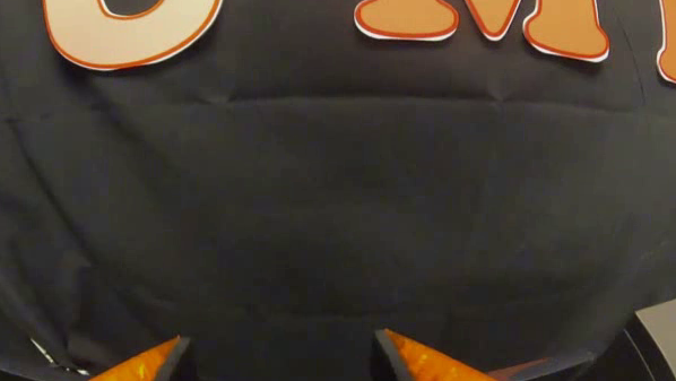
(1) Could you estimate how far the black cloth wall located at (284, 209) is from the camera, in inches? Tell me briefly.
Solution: Depth: 18.9 inches.
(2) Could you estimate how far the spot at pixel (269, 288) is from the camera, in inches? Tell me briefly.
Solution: Depth: 21.4 inches.
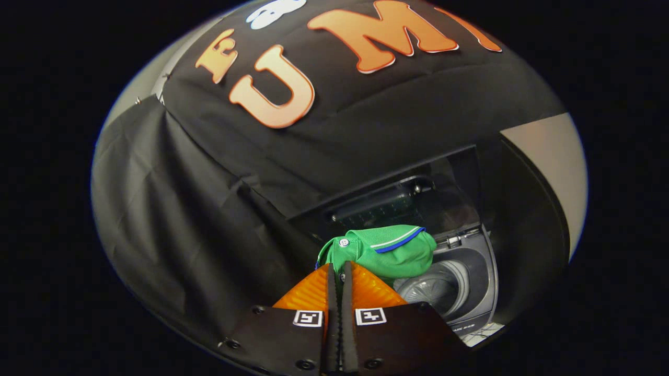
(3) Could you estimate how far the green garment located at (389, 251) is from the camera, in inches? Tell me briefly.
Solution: Depth: 5.7 inches.
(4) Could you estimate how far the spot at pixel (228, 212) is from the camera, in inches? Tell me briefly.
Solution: Depth: 25.5 inches.
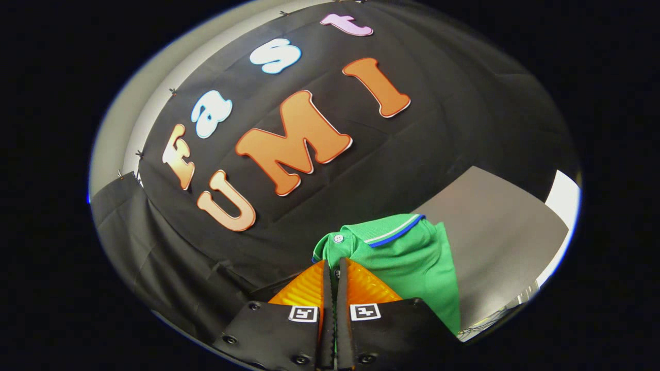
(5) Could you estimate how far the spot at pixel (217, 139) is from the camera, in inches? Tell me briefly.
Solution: Depth: 21.8 inches.
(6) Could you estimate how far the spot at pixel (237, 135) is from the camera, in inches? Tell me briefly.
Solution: Depth: 22.0 inches.
